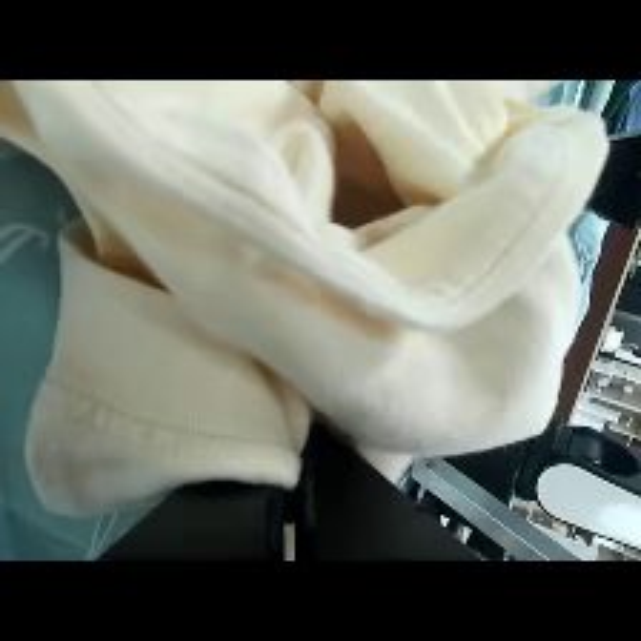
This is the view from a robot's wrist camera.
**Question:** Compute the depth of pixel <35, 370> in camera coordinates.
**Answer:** approximately 16.6 centimeters

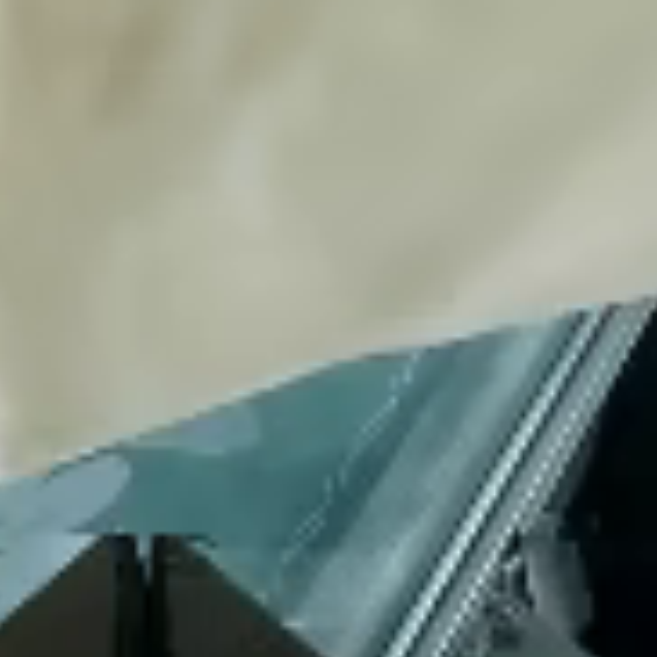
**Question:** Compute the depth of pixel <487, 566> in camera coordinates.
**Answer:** approximately 51.0 centimeters

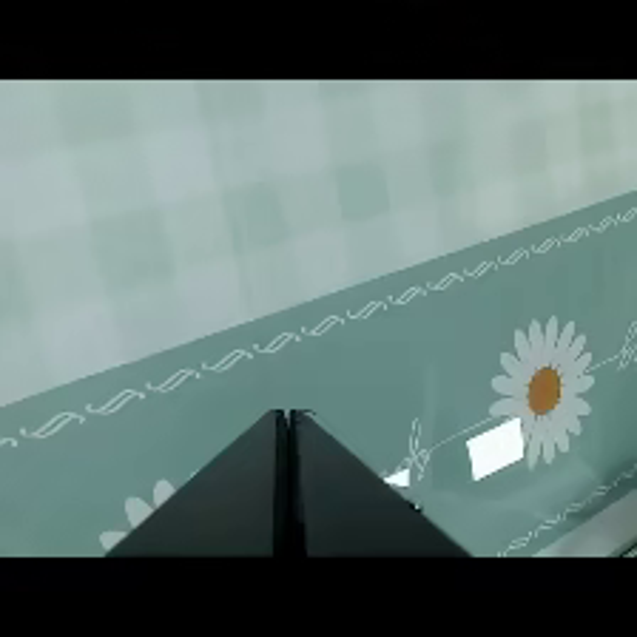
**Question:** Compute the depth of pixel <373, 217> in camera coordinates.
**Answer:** approximately 44.7 centimeters

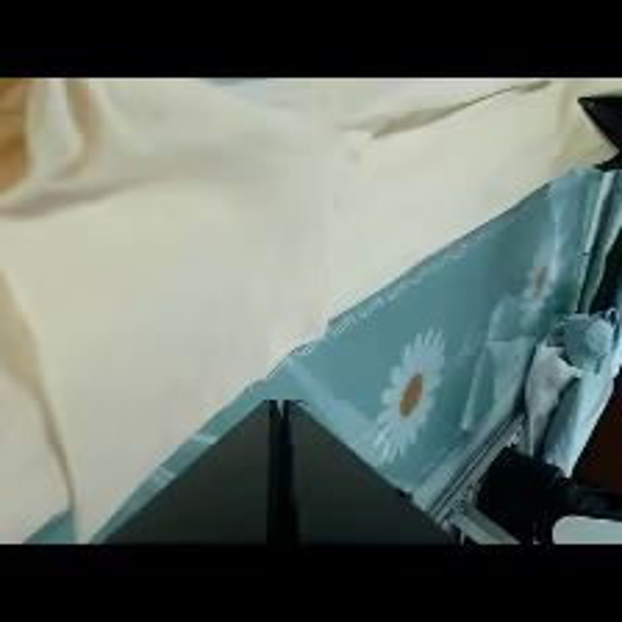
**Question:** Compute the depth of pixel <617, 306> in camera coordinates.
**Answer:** approximately 103.5 centimeters

